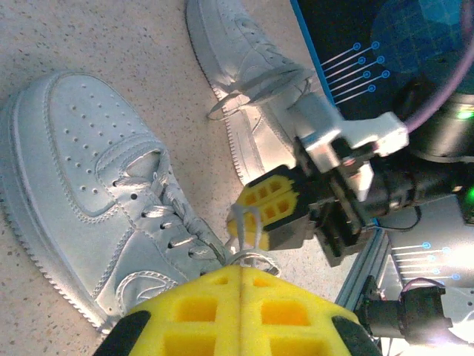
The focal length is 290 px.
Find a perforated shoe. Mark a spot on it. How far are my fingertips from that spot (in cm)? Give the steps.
Where the fingertips would meet: pixel (240, 283), depth ≈ 9.3 cm
Perforated shoe: pixel (101, 214), depth ≈ 17.4 cm
Ahead = object depth - fingertip depth = 17.4 - 9.3 = 8.1 cm
Right of the fingertips ≈ -8.4 cm
Down from the fingertips ≈ -1.2 cm
Total distance = √(ahead² + right² + down²) = √(8.1² + (-8.4)² + (-1.2)²) = 11.7 cm
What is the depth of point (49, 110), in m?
0.173
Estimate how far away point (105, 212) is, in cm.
17.5
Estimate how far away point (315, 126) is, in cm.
17.9
